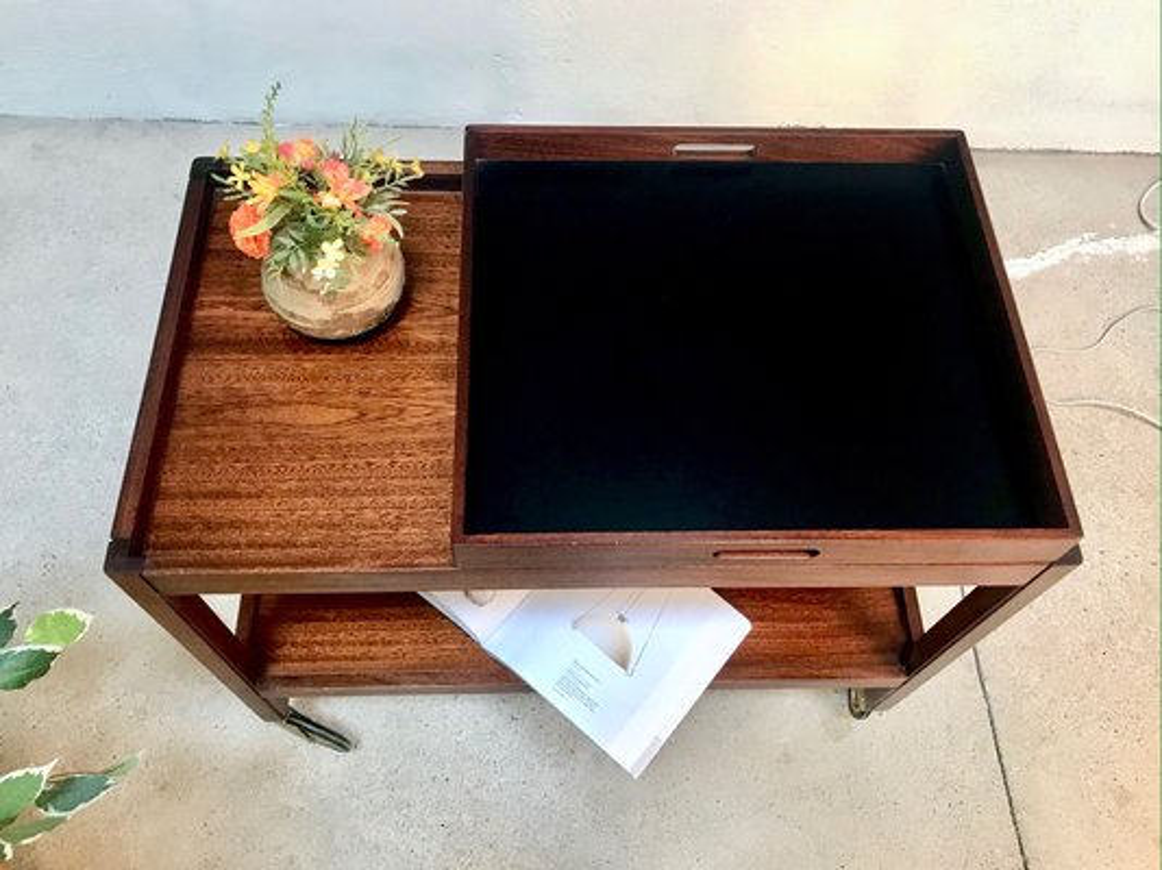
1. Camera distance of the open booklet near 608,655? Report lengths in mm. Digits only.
1441
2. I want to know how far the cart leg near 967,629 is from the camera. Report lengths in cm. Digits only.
138.3
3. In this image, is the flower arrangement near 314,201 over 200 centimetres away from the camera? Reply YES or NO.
NO
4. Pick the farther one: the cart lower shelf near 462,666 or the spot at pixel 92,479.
spot at pixel 92,479
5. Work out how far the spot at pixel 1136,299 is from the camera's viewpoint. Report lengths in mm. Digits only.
1894
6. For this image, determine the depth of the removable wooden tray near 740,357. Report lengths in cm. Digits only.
131.0
